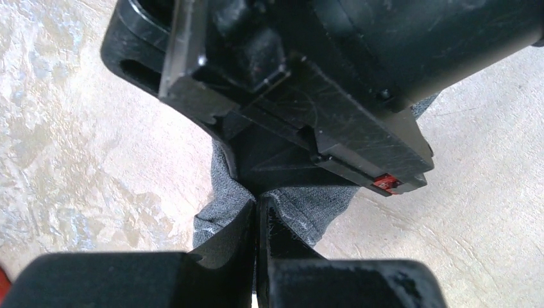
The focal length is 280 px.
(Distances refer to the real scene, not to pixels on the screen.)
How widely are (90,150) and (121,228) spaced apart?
0.06 m

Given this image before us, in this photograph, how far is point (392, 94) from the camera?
2.51 inches

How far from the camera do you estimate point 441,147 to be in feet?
0.52

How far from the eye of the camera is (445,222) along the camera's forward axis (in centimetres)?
17.3

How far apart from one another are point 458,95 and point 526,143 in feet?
0.16

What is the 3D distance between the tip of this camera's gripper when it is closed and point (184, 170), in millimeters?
62

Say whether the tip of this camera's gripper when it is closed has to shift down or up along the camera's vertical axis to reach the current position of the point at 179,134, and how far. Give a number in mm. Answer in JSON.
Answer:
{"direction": "up", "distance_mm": 39}

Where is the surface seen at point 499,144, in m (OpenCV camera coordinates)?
(0.128, -0.007, 0.156)

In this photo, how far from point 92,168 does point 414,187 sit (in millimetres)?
192

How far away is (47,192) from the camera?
19.2 cm

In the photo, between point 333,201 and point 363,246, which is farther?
point 363,246

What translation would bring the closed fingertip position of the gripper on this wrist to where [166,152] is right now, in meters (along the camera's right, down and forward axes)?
(-0.062, -0.028, 0.027)

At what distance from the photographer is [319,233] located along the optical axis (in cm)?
14.9

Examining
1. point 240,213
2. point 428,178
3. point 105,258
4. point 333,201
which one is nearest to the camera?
point 105,258

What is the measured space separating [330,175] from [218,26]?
9.6 centimetres

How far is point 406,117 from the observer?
8.0cm

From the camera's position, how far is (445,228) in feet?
0.57

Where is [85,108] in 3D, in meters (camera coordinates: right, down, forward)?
(-0.119, -0.030, 0.171)

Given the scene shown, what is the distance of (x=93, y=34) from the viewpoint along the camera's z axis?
157mm

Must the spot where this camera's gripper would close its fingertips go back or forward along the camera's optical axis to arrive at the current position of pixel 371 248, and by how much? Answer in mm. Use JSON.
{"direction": "forward", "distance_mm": 35}

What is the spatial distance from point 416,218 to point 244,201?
0.11 metres

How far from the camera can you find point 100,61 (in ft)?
0.53

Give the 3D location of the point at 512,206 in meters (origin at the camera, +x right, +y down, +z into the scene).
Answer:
(0.144, 0.030, 0.166)

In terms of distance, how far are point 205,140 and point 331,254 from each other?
113 millimetres

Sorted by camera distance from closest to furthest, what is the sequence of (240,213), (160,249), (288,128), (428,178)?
(288,128)
(240,213)
(428,178)
(160,249)

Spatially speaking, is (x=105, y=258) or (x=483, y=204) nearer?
(x=105, y=258)

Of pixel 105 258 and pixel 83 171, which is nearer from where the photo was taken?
pixel 105 258
